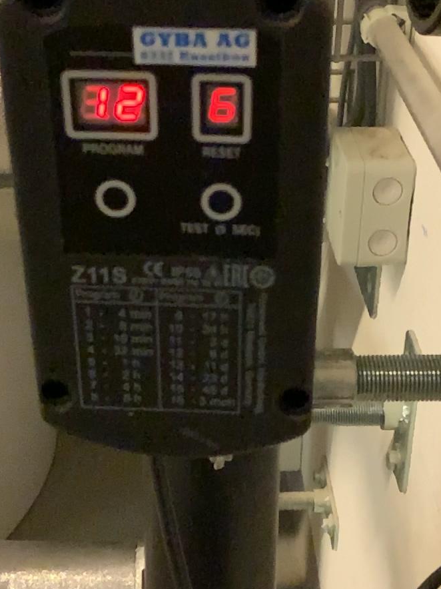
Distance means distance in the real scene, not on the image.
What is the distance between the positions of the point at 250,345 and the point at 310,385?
0.02m

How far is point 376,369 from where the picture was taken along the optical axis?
1.42 ft

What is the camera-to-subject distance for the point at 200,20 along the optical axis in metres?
0.22

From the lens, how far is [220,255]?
9.7 inches

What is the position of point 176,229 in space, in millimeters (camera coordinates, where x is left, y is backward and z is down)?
(10, -245, -15)

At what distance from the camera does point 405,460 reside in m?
0.75

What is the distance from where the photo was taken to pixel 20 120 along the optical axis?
356 millimetres

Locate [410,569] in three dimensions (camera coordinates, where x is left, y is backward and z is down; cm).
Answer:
(-14, -78, 20)

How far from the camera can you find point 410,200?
2.37 feet

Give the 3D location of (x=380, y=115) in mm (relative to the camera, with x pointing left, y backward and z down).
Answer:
(-113, -754, -127)

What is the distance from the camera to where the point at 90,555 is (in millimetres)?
1193

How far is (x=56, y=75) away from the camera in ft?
0.78

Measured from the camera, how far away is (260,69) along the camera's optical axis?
0.75 ft
